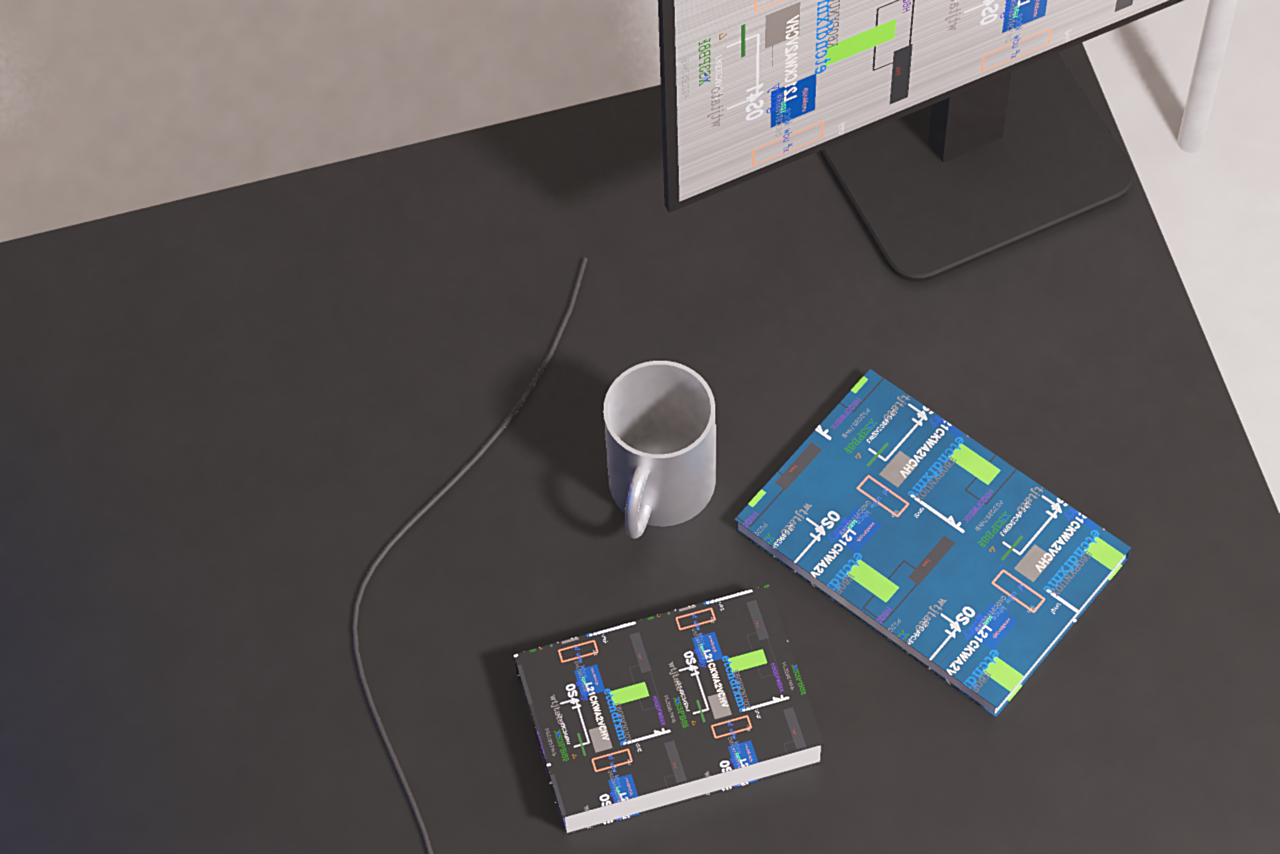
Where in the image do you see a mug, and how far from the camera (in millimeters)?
(660,426), 2412 millimeters

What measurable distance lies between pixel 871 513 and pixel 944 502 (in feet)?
0.186

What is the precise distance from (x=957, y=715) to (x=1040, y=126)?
52.5 cm

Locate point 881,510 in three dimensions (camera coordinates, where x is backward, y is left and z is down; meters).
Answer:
(-2.368, -0.184, 0.064)

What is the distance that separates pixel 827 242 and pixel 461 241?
29.6cm

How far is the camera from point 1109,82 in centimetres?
346.6

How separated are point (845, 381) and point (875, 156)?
0.207 metres

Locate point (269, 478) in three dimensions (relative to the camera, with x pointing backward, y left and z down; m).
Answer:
(-2.415, 0.288, 0.040)

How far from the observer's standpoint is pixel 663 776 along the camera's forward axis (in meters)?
2.249

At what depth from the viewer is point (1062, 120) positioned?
8.348 ft

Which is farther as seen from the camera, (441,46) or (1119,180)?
(441,46)

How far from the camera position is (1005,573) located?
7.678ft

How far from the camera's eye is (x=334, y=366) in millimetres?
2462

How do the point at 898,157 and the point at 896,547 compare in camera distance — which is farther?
the point at 898,157

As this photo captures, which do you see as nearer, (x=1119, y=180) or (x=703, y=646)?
(x=703, y=646)

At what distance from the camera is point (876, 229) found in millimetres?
2498

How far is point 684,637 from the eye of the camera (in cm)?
230.2

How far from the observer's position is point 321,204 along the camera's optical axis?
2.535 metres
